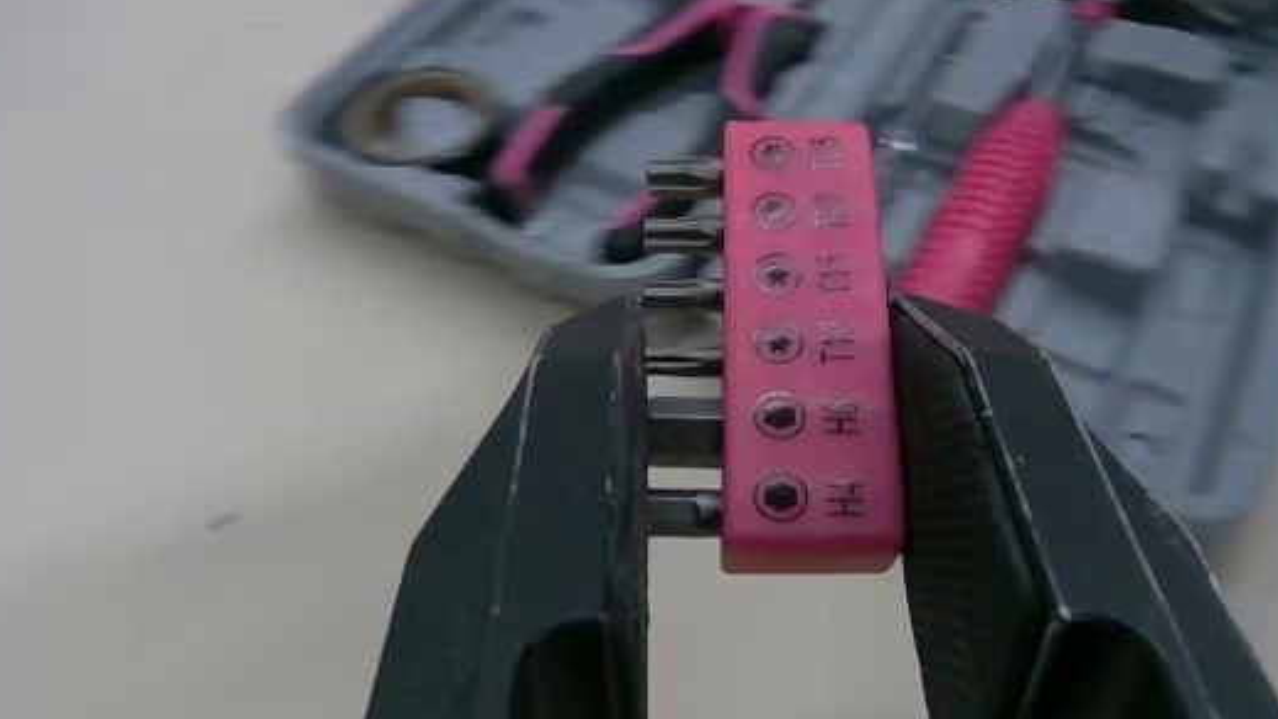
what is distance of the pink bit holder to the camera
I need it in m. Tell me briefly. Roughly 0.091 m from the viewpoint.
Quick check: width of the pink bit holder in m? Answer in a sentence. It's about 0.016 m across.
